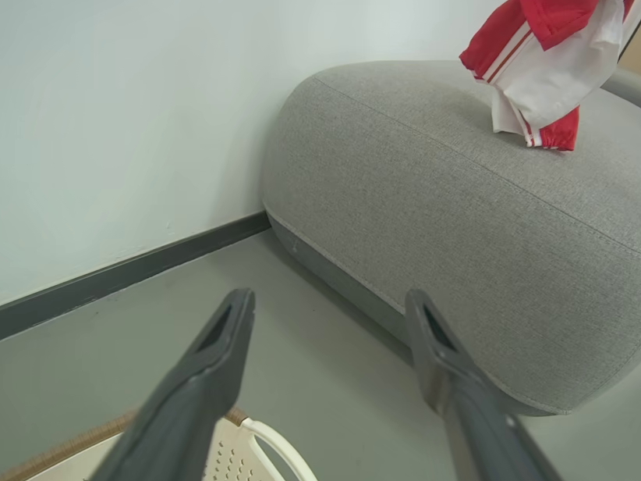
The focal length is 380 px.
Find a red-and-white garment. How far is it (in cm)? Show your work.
Pixel: (543, 68)
Endpoints: (486, 20), (605, 80)
Apparent size = sqrt((605 - 486)^2 + (80 - 20)^2) = 133 px
True size: about 13.4 cm
Distance from the camera = focal length * true size / apparent size = 380 * 13.4 / 133 = 38.3 cm
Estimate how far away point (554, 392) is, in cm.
42.8
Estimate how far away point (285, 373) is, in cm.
52.2
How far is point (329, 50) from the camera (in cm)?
57.8
